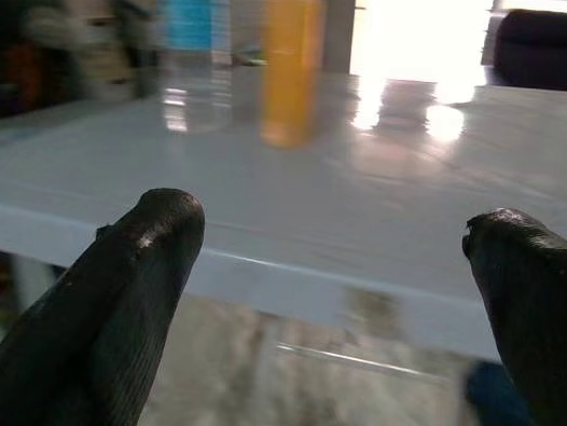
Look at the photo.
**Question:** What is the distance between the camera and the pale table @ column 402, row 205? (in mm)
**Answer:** 313 mm.

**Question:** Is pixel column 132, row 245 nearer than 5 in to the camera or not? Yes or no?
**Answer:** yes

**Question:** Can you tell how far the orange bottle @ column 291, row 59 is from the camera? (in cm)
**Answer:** Roughly 39.2 cm.

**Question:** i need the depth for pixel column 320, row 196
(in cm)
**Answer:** It's roughly 32.3 cm from the lens.

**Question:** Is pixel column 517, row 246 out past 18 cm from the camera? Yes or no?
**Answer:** no

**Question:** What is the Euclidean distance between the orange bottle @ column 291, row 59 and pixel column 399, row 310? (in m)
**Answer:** About 0.259 m apart.

